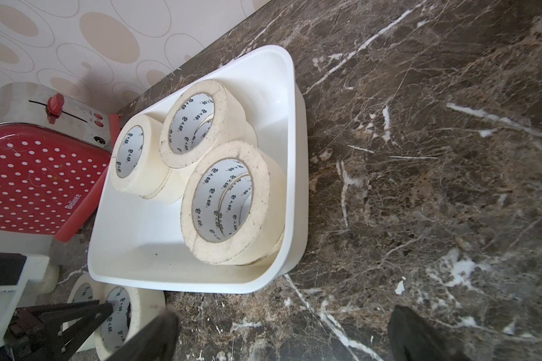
Is the statement 'the roll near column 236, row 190 is to the right of the gripper, as the camera sees it' false or true?
false
Which is safer from a crop that removes the top part of the photo, the roll or the tape?
the roll
As the wrist camera sees it, which direction, right or left, brings the gripper toward contact with the roll?
left
To keep clear of the tape, which way should the gripper head, left or right, from the camera's view?
right
